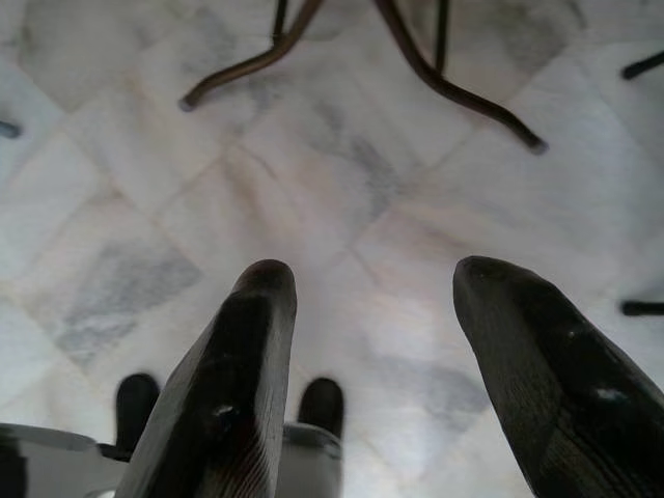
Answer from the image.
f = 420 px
camera range to the point at (462, 89) (centimeters): 72.4
camera range to the point at (28, 254) (centimeters): 71.2
camera range to the point at (120, 72) (centimeters): 83.9
camera range to the point at (106, 63) (centimeters): 84.8
camera range to the point at (520, 317) (centimeters): 6.9
camera range to the point at (485, 367) (centimeters): 8.7
the point at (239, 300) distance from lens (centimeters): 7.4
Euclidean distance the point at (106, 63) to the point at (462, 89) (centimeters): 70.4
